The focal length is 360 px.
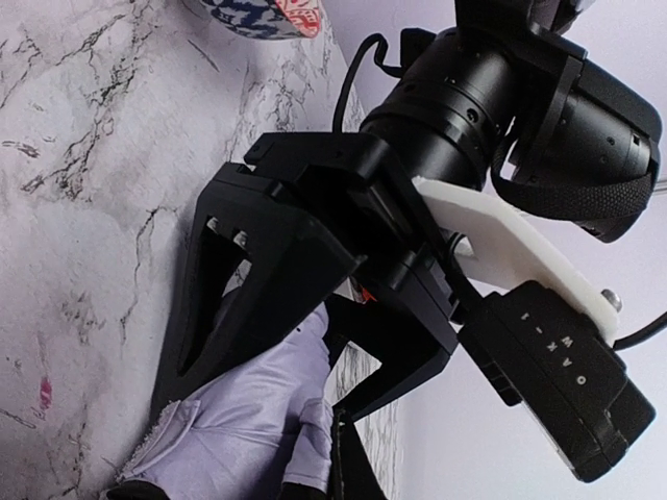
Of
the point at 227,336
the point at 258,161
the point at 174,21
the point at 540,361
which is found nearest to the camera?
the point at 540,361

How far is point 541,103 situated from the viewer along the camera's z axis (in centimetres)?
13.6

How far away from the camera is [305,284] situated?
0.088 meters

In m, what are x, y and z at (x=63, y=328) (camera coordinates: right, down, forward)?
(-0.076, 0.023, 0.084)

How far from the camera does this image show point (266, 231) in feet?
0.298

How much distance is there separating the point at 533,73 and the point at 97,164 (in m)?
0.187

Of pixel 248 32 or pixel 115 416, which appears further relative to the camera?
pixel 248 32

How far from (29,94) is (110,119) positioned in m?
0.035

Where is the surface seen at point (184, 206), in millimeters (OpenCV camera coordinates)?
(-61, -18, 147)

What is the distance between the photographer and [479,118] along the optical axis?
4.99 inches

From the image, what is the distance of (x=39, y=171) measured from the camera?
0.081 m

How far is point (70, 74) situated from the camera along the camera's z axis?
92mm

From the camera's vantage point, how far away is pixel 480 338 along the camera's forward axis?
7.9 centimetres

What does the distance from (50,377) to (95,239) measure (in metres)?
0.046

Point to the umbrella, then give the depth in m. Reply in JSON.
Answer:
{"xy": [245, 431], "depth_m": 0.082}

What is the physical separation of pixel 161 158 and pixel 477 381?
0.631 metres

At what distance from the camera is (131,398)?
0.102 metres

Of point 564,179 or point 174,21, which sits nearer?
point 564,179
